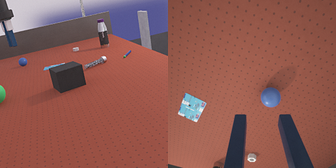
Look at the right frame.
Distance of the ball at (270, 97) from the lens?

About 18.5 centimetres

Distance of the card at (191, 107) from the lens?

About 26.2 centimetres

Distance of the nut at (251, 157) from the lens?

About 33.6 centimetres

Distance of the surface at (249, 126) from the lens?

About 28.3 centimetres

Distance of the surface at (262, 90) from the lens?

About 22.3 centimetres

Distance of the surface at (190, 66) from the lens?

About 20.7 centimetres

